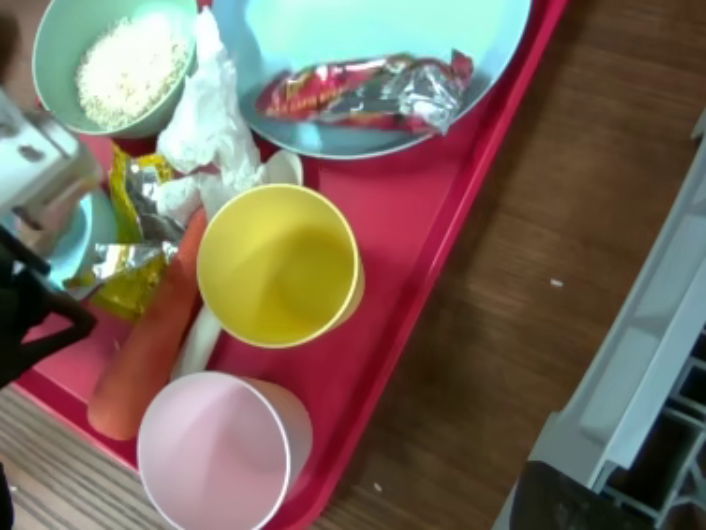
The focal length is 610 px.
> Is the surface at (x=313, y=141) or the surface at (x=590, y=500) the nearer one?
The surface at (x=590, y=500)
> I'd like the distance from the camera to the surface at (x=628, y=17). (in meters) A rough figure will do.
0.35 m
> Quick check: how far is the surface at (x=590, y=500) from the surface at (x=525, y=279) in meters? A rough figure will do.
0.26 m
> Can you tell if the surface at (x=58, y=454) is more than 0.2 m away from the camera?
Yes
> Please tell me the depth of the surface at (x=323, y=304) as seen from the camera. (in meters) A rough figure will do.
0.35 m
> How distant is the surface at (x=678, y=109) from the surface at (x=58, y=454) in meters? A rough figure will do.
0.42 m
